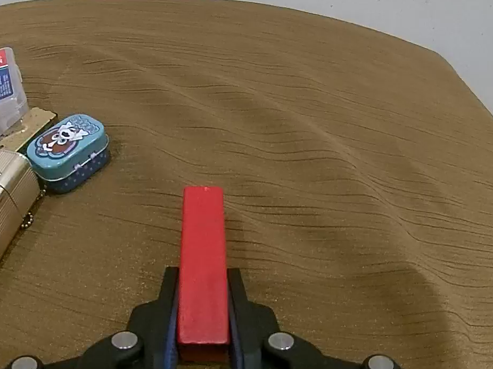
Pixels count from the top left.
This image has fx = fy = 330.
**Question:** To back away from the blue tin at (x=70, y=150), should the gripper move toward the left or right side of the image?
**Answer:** right

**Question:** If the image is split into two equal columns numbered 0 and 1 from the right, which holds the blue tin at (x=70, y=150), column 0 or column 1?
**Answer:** column 1

